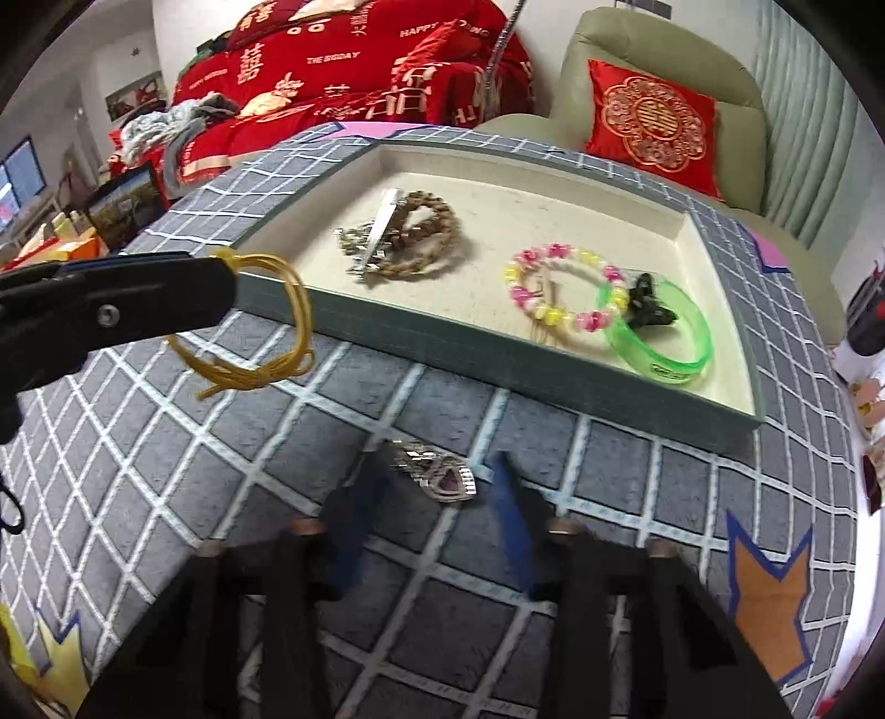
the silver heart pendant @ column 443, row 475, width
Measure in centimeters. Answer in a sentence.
Measured across, the silver heart pendant @ column 443, row 475 comes to 1.7 centimeters.

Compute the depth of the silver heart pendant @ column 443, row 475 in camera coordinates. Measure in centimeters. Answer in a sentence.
Seen from the camera, the silver heart pendant @ column 443, row 475 lies at a depth of 12.4 centimeters.

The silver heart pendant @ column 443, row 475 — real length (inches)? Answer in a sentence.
In real life, the silver heart pendant @ column 443, row 475 is about 1.3 inches long.

